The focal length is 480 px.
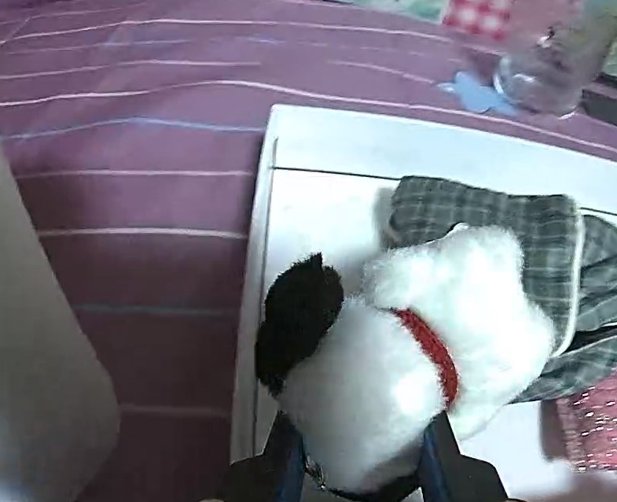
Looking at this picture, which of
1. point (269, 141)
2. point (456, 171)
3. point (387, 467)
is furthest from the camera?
point (456, 171)

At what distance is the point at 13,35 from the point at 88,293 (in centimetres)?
35.0

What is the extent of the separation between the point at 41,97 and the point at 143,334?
0.724 ft

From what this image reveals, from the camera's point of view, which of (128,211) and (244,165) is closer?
(128,211)

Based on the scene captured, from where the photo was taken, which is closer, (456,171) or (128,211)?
(128,211)

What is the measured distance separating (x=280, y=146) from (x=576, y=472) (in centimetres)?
20.0

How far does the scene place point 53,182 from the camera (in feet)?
0.77

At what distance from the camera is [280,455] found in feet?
0.32

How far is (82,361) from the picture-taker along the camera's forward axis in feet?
0.42

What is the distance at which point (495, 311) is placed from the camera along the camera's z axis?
0.360 feet

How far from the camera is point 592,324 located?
148 millimetres

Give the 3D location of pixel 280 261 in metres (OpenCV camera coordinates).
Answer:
(-0.012, 0.004, 0.208)

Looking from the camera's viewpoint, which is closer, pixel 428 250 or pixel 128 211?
pixel 428 250

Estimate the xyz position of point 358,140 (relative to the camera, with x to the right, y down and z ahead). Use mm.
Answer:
(24, -55, 235)

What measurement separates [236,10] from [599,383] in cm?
40.3

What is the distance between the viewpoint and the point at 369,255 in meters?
0.22

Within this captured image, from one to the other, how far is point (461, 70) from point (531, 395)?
29.7 cm

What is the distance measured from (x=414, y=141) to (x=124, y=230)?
147 mm

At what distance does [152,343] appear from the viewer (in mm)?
179

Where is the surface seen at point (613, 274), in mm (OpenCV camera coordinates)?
(115, 7, 157)

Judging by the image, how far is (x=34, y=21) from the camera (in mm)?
388

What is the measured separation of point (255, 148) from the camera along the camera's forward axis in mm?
266

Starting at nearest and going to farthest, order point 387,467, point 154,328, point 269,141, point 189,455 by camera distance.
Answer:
point 387,467
point 189,455
point 154,328
point 269,141
